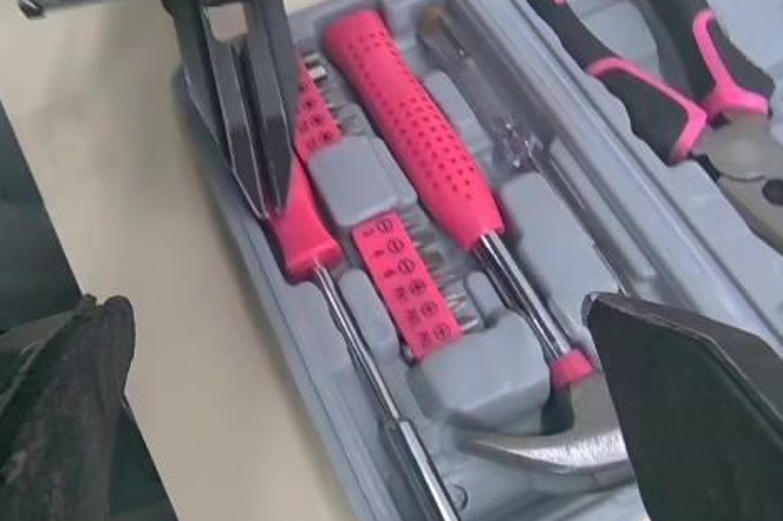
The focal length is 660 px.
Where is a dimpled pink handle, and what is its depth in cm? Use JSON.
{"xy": [426, 146], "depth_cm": 21.8}
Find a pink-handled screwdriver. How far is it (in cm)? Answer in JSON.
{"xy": [311, 248], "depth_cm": 20.7}
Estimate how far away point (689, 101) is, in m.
0.21
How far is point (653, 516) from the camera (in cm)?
8.4
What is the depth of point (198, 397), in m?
0.21
